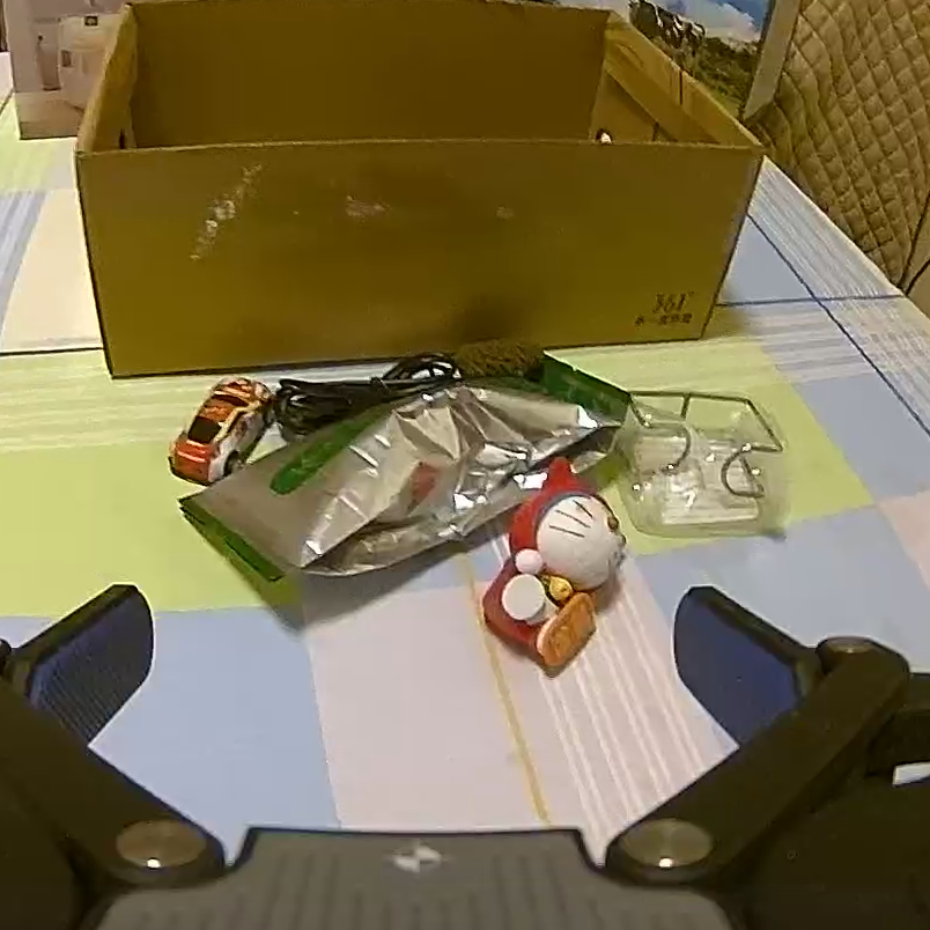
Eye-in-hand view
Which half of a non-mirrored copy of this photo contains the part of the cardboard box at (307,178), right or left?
left
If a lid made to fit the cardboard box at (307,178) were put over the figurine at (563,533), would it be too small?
no
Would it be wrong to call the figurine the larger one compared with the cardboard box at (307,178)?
yes
